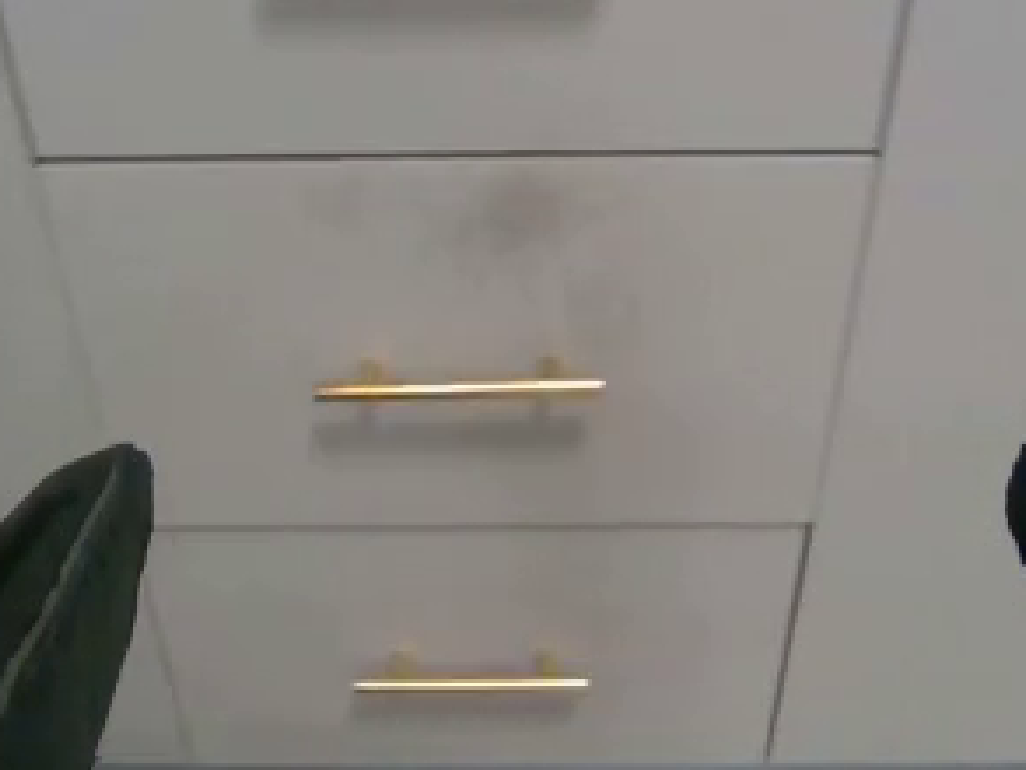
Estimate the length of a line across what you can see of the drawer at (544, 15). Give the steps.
True size ≈ 38.5 cm
Opposite edges: (5, 15), (894, 15)
Size in pixels = 894 − 5 = 889 px
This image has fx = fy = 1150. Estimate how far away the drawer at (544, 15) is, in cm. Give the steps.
Depth = focal length × true size ÷ size in pixels = 1150 × 38.5 ÷ 889 = 49.8 cm
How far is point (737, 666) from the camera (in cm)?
72.6
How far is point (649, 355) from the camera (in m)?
0.591
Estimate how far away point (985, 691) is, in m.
0.737
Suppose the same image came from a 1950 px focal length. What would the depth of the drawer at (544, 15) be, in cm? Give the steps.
Depth = focal length × true size ÷ size in pixels = 1950 × 38.5 ÷ 889 = 84.4 cm
